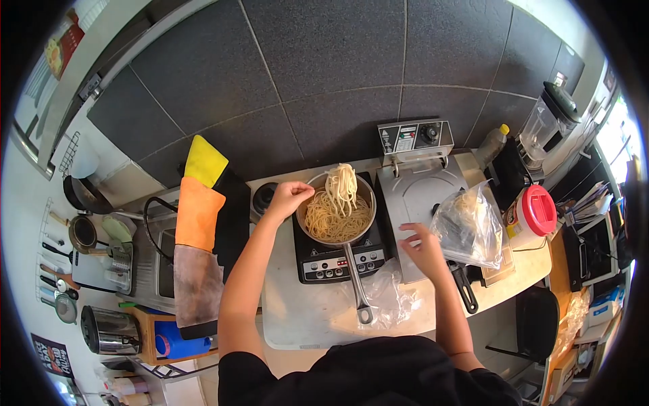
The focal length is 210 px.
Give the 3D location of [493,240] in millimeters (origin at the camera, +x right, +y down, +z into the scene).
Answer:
(404, 79, 364)

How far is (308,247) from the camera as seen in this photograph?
0.62 metres

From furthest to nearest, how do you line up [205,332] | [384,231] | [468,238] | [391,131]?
1. [384,231]
2. [391,131]
3. [468,238]
4. [205,332]

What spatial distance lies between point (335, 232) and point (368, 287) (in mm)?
184

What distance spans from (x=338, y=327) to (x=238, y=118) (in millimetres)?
649

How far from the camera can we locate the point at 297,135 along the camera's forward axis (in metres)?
0.57

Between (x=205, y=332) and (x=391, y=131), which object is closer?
(x=205, y=332)

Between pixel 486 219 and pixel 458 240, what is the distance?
90mm

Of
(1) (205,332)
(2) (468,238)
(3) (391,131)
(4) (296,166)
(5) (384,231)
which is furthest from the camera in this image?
(4) (296,166)

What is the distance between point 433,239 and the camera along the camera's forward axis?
0.34 m

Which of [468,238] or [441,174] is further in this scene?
[441,174]

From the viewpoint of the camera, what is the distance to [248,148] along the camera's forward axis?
1.953 ft

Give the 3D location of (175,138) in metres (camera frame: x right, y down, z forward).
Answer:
(-0.439, -0.204, 0.481)

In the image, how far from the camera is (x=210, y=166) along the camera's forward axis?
1.531ft

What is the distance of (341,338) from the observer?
529mm

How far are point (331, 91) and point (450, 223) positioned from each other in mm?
425

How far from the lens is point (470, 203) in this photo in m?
0.42

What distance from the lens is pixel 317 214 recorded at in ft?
2.06

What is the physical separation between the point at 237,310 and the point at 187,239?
7.56 inches

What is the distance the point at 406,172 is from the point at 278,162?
40.7cm

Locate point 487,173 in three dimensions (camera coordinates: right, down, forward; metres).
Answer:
(0.696, -0.145, 0.666)

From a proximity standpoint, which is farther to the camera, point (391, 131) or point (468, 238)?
point (391, 131)

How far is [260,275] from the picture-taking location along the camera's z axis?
1.204 feet
